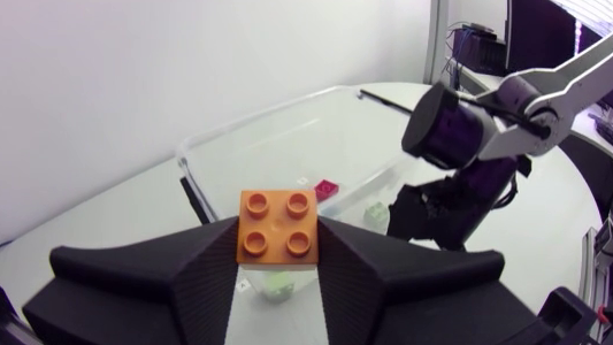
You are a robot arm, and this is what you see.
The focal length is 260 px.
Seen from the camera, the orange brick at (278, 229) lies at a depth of 9.9 cm.
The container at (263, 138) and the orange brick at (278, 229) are 27.3 cm apart.
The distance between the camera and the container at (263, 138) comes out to 35.8 cm.
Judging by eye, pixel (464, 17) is 152.5 cm from the camera.
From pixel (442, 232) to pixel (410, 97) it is 68.7 cm.
